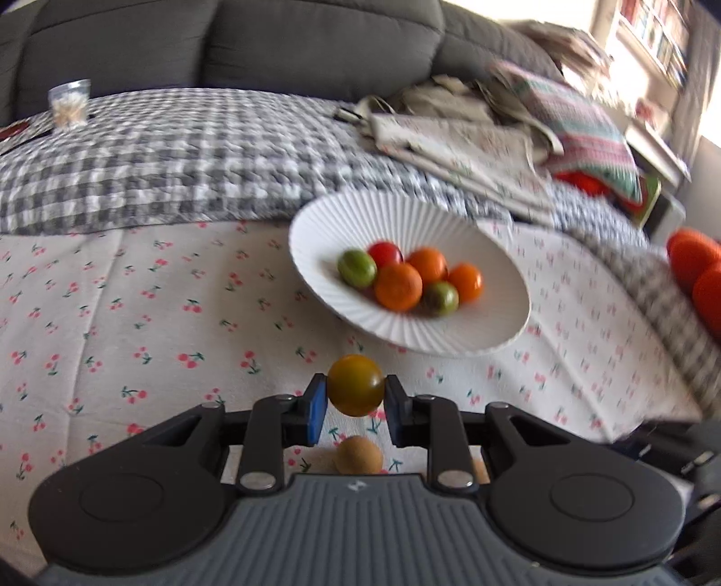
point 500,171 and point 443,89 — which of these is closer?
point 500,171

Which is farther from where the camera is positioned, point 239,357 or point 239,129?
point 239,129

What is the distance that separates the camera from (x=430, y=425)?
0.086 meters

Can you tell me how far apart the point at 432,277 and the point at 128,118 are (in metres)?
0.478

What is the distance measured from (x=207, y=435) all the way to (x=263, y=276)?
0.212 meters

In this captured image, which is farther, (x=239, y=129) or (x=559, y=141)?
(x=559, y=141)

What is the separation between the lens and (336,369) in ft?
0.479

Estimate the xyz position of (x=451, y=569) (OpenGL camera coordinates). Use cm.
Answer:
(1.5, -4.1, -3.8)

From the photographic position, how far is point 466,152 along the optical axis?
52.0 cm

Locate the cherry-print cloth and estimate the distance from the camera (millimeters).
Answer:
[135,316], 215 millimeters

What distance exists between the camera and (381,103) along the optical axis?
2.036 ft

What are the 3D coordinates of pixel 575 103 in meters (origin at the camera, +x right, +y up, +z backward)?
(0.520, 0.471, -0.559)

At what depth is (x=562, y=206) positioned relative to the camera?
50.4cm

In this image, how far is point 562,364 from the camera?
275 millimetres

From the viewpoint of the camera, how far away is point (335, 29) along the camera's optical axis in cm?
60.6

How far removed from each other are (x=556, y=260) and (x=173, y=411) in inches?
18.29

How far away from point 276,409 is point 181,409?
12.4 cm

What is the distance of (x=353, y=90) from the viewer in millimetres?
685
